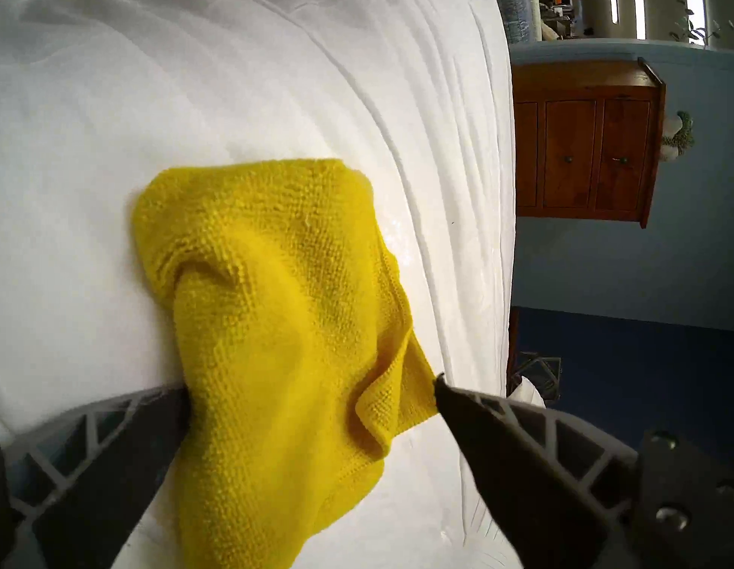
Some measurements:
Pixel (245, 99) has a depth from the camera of 5.7 inches.
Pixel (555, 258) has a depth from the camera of 91.2 inches.
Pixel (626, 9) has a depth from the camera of 175.2 inches.
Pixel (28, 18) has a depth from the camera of 5.7 inches.
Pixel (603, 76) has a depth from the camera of 54.3 inches.
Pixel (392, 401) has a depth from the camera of 6.3 inches.
